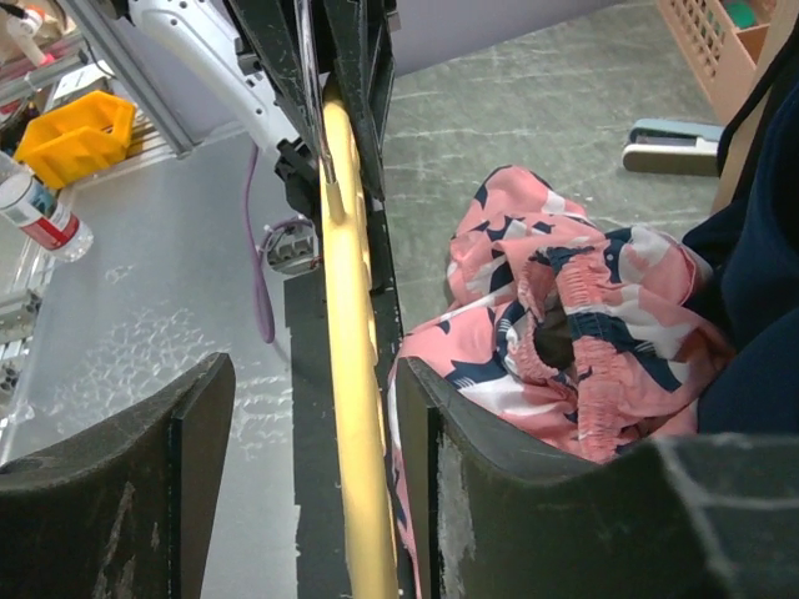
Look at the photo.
If the photo is revealed on screen with a downward wipe, which of the yellow bar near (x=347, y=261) or the silver hook shows up first? Answer: the silver hook
Rotating the image by a half turn, which half holds the cartoon-print cloth near (x=567, y=342), right or left? Answer: left
If the photo were flipped upside down, which of the silver hook or the yellow bar would end up nearer the top edge? Answer: the yellow bar
